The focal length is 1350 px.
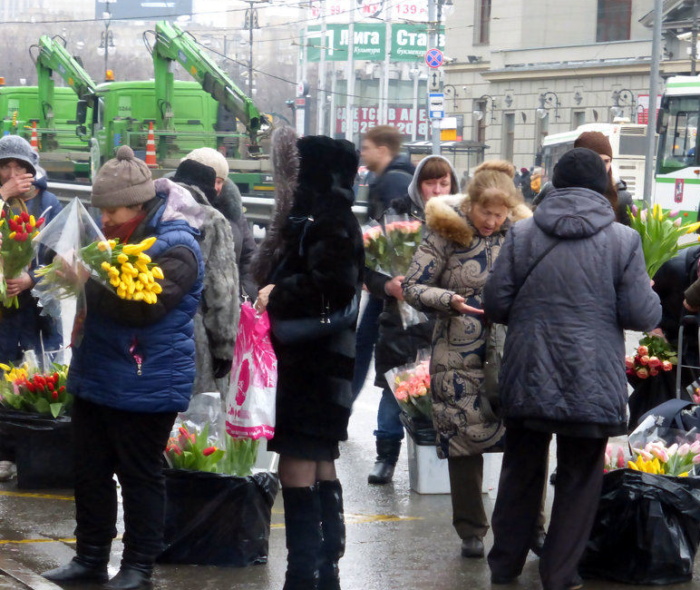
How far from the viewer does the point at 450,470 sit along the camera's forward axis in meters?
5.92

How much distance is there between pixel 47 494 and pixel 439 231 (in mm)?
2577

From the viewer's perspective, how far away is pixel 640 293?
5177mm

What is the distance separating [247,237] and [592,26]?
54590mm

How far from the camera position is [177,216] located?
532cm

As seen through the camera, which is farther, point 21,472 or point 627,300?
point 21,472

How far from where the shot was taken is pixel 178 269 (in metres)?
5.17

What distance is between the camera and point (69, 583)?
17.3 feet

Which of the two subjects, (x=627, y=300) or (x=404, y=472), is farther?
(x=404, y=472)

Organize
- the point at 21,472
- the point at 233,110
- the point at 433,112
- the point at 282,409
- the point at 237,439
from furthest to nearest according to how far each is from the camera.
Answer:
the point at 433,112
the point at 233,110
the point at 21,472
the point at 237,439
the point at 282,409

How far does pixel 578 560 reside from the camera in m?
5.41

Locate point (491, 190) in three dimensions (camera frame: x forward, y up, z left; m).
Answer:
(5.86, 0.46, -0.62)

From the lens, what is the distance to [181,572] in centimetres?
564

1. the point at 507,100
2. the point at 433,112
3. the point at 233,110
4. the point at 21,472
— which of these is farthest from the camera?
the point at 507,100

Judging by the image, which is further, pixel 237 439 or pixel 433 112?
pixel 433 112

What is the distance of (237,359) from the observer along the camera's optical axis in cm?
500

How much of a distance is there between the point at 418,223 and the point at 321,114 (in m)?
72.8

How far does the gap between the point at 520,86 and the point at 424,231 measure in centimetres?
5007

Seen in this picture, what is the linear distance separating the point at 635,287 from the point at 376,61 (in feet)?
245

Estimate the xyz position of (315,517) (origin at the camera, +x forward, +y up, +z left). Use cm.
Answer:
(496, -82, 13)

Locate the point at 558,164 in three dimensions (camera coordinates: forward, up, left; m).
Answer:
(5.46, 0.53, -0.84)

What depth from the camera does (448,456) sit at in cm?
591

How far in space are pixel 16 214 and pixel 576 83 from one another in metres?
46.9
